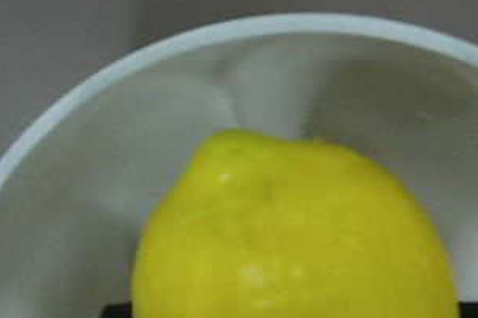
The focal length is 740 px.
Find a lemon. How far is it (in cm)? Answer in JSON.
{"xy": [295, 310], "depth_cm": 13.5}
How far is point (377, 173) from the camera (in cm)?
15.9
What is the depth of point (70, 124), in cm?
14.7
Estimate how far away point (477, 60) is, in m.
0.130
